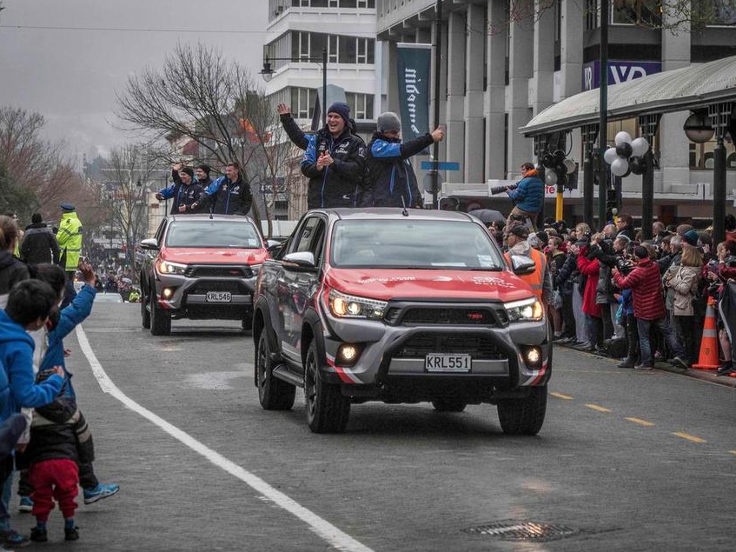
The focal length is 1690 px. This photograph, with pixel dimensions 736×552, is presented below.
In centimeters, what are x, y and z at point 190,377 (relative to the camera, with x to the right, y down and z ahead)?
(-194, 111, 1851)

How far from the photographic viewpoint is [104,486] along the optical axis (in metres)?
9.85

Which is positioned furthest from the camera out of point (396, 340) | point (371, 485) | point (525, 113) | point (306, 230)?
point (525, 113)

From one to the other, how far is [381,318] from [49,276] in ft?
13.4

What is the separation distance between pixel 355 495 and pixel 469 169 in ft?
199

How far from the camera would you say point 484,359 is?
12775 millimetres

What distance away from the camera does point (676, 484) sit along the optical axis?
11.0 meters

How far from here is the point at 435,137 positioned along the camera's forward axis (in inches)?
751

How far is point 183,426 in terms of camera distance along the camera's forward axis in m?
13.9

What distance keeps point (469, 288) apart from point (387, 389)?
1024 mm

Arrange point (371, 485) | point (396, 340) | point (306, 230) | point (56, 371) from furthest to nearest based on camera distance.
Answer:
point (306, 230), point (396, 340), point (371, 485), point (56, 371)

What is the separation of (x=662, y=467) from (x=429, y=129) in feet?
144

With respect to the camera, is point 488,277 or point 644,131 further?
point 644,131

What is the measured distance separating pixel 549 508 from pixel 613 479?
141 centimetres

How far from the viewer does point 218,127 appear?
3056 inches

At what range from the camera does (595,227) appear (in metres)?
38.7

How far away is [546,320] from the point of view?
43.5ft

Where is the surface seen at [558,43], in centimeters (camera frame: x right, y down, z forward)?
(685, -839, 6070)

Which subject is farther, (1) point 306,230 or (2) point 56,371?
(1) point 306,230

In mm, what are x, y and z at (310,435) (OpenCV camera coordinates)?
(-449, 1251, 13210)

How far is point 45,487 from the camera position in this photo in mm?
8643

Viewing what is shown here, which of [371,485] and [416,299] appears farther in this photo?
[416,299]

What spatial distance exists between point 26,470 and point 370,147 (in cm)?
1024
